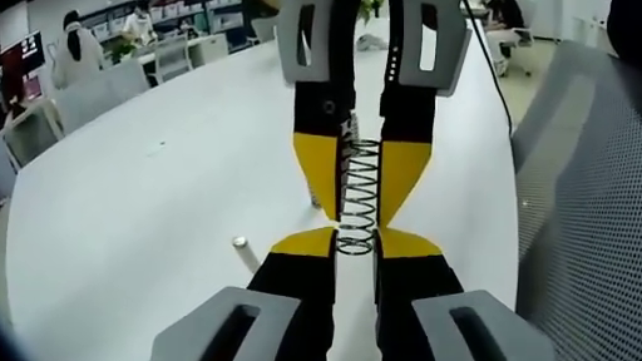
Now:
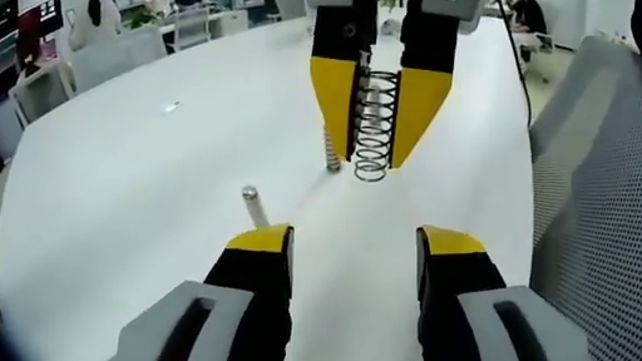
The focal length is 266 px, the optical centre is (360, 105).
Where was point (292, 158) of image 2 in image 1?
[278, 194]
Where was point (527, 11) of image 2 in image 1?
[503, 9]
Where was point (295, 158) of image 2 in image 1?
[280, 194]
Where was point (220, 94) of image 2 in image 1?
[203, 130]
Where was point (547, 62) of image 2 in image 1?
[527, 55]
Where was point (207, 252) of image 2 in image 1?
[208, 293]
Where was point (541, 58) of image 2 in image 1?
[520, 52]
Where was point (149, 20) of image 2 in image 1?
[129, 51]
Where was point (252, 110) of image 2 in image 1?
[236, 146]
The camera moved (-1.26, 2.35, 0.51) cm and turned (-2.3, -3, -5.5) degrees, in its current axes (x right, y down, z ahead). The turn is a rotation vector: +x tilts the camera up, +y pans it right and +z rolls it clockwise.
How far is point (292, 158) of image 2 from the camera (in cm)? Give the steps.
In image 1: (278, 194)
Lens distortion: too large to triangulate
Depth ≈ 29.1 cm
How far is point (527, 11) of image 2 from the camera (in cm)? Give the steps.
In image 1: (503, 9)
Lens distortion: too large to triangulate
Depth ≈ 283.1 cm
